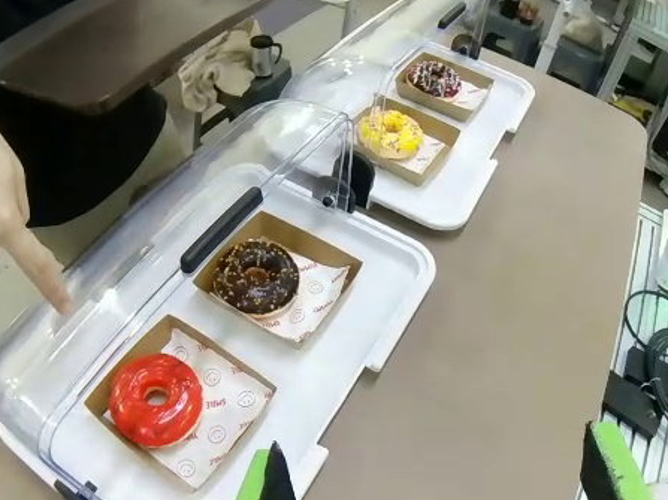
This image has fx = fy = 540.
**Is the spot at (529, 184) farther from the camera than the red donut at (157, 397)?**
Yes.

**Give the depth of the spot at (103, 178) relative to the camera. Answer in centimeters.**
Approximately 87.5 centimeters.

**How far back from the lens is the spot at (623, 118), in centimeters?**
Approximately 95.9 centimeters.

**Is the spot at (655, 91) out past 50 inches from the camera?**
Yes.

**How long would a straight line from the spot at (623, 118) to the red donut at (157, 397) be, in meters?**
Approximately 0.972 meters.

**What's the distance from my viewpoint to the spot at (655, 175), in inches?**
Approximately 92.8 inches.

